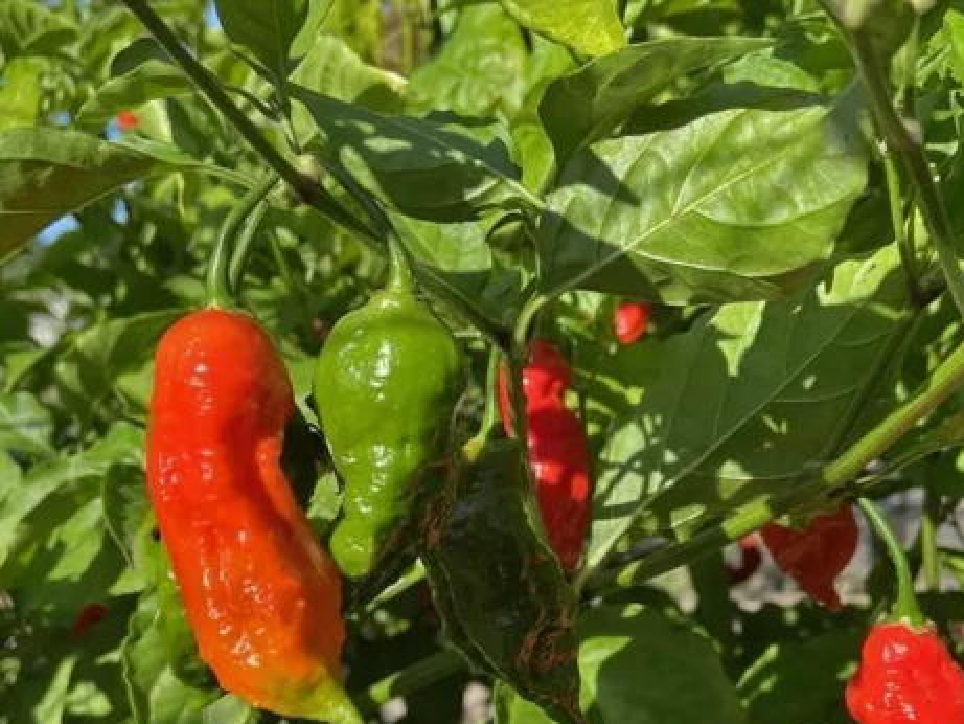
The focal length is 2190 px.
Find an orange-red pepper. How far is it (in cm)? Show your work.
Pixel: (241, 517)
Opposite edges: (191, 317), (291, 714)
Span in the image = √((291 - 191)² + (714 - 317)²) = 409 px
True span ≈ 6.7 cm
Distance = focal length × true span / span in the image = 2190 × 6.7 / 409 = 35.9 cm
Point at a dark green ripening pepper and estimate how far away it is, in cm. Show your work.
Pixel: (387, 425)
Opposite edges: (366, 597), (396, 245)
Span in the image = √((396 - 366)² + (597 - 245)²) = 353 px
True span ≈ 5.6 cm
Distance = focal length × true span / span in the image = 2190 × 5.6 / 353 = 34.7 cm
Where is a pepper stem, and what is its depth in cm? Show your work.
Pixel: (228, 241)
Opposite edges: (208, 304), (268, 174)
Span in the image = √((268 - 208)² + (304 - 174)²) = 143 px
True span ≈ 2.3 cm
Distance = focal length × true span / span in the image = 2190 × 2.3 / 143 = 35.2 cm
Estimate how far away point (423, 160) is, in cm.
36.8
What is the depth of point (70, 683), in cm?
52.9
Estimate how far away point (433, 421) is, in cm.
35.0
